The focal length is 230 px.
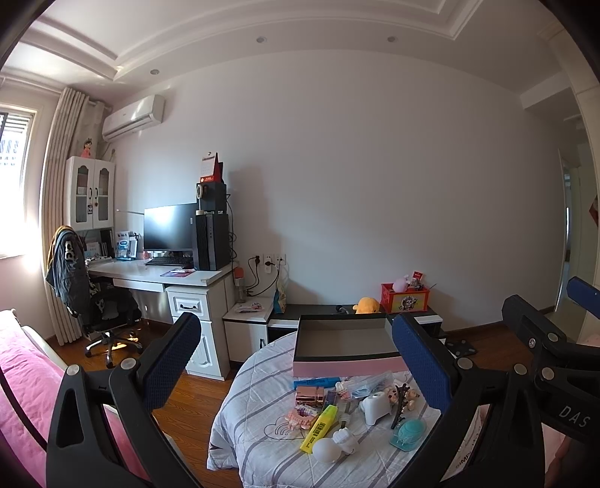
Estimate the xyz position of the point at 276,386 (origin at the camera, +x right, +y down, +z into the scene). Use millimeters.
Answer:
(-39, 299, 432)

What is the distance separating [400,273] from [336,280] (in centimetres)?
50.1

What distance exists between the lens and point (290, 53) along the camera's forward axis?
1.523 m

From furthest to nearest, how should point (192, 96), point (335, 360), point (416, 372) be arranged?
point (192, 96) > point (335, 360) > point (416, 372)

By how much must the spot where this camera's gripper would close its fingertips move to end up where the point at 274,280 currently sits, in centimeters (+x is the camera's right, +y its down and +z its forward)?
(-14.5, 21.3, 155.8)

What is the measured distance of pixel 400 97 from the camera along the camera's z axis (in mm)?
1480

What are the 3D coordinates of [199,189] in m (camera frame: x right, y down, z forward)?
(-0.622, -0.375, 1.398)

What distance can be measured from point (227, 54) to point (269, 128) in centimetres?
91.7

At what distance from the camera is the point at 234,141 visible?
1658 millimetres

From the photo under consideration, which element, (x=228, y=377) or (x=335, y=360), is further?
(x=228, y=377)

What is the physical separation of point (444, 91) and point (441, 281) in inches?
67.48

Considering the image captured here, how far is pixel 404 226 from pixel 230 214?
4.334ft

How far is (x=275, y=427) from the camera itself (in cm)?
31.3

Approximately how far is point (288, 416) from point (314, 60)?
225.5 centimetres

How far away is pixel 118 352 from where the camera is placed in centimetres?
140.8

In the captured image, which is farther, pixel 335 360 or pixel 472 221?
pixel 472 221

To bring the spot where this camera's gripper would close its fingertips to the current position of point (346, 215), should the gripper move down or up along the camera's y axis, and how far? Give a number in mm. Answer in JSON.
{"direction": "up", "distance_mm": 259}

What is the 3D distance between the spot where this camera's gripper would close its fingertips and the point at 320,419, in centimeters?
31.4

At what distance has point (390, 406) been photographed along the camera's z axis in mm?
322

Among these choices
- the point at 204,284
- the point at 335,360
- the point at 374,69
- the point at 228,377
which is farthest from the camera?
the point at 374,69

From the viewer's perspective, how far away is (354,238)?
64.41 inches

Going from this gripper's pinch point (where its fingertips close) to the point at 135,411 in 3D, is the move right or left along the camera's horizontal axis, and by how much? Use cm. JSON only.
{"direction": "left", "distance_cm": 4.6}

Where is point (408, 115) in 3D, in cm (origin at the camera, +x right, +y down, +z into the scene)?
(92.5, -106.5, 149.4)

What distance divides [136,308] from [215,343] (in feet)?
2.832

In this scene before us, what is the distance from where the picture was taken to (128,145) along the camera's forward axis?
1.772 meters

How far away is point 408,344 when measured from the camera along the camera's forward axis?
91 millimetres

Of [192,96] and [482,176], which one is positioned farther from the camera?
[192,96]
